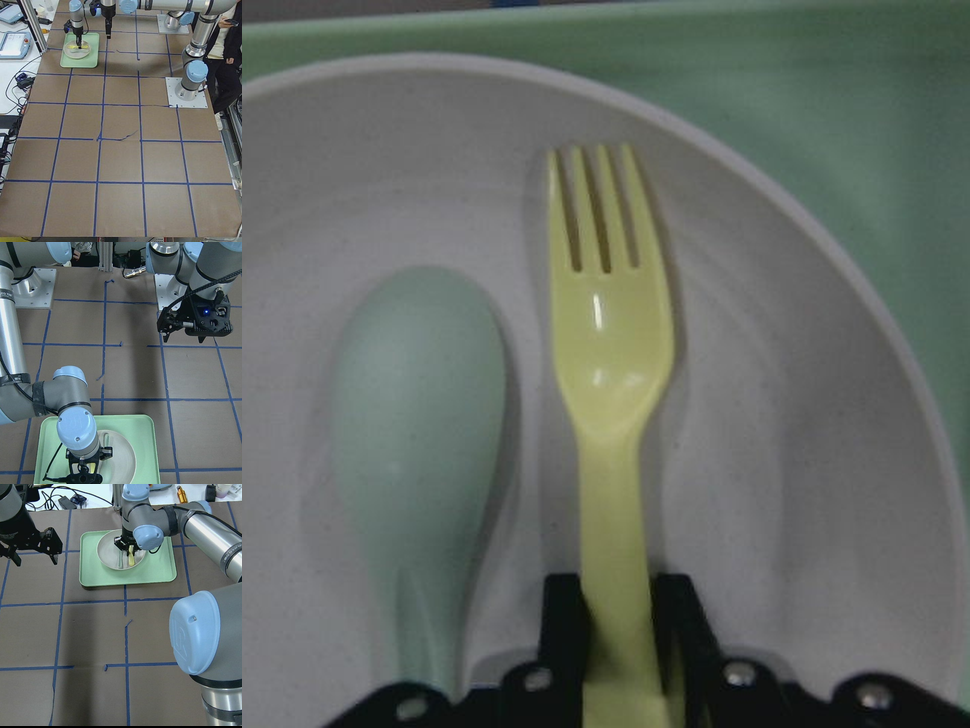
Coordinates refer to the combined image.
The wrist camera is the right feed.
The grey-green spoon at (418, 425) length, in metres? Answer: 0.080
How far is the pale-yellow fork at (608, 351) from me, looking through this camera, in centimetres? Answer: 14.0
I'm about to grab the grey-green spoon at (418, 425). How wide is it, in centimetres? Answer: 3.3
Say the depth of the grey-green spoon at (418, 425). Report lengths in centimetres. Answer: 13.9
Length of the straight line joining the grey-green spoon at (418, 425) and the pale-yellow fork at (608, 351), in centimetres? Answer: 4.0
